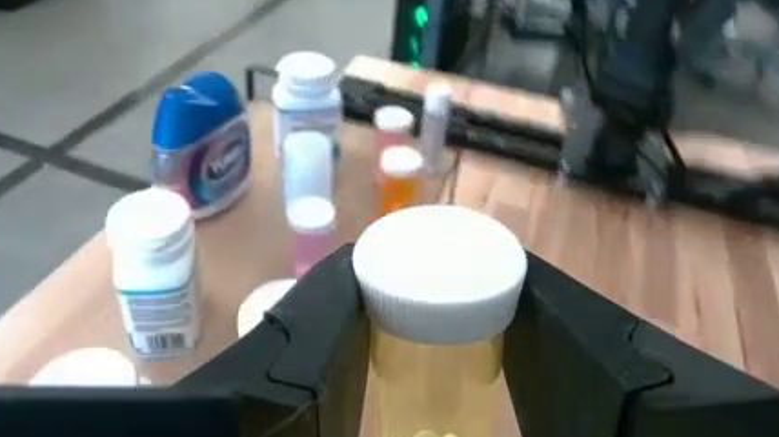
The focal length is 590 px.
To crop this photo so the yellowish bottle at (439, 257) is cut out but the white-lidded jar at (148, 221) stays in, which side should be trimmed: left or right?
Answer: Right.
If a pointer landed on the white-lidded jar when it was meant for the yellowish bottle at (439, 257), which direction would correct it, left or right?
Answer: Right.
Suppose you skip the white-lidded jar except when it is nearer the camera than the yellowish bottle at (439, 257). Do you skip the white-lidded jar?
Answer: Yes.
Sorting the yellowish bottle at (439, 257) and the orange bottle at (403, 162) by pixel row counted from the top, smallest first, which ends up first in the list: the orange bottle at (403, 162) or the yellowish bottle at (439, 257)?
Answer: The orange bottle.
